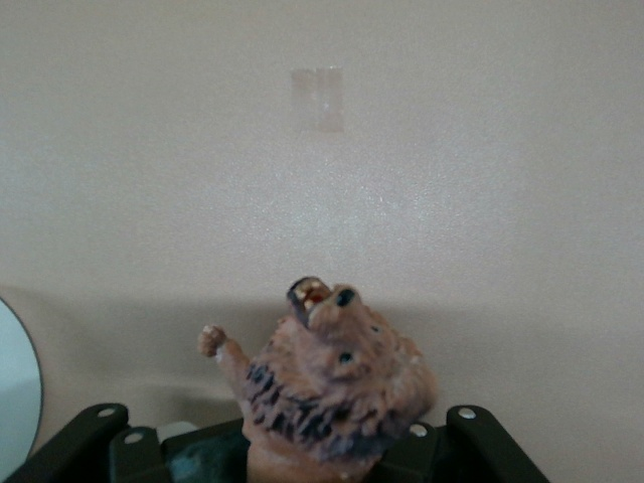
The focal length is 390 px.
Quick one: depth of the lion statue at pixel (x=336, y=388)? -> Approximately 7.8 cm.
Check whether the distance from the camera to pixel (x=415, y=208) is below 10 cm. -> no
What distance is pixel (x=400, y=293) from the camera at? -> I'd estimate 16.7 cm.
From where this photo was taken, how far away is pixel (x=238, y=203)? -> About 17.0 cm from the camera.
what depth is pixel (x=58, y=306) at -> 16.9 cm.
